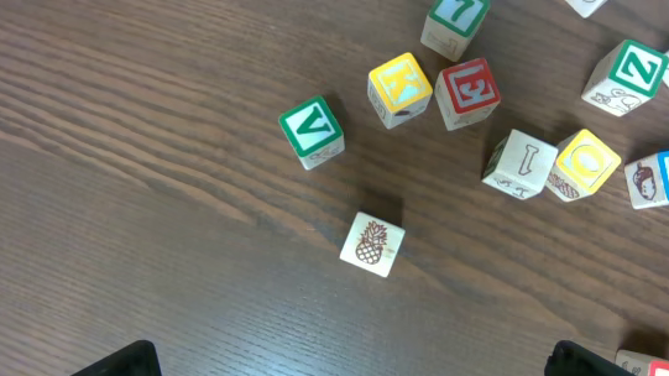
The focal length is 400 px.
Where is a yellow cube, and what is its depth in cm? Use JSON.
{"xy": [586, 162], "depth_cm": 23.6}
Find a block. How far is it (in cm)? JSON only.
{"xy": [400, 87], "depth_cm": 24.2}
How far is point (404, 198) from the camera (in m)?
0.27
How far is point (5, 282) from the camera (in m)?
0.27
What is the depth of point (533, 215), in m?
0.26
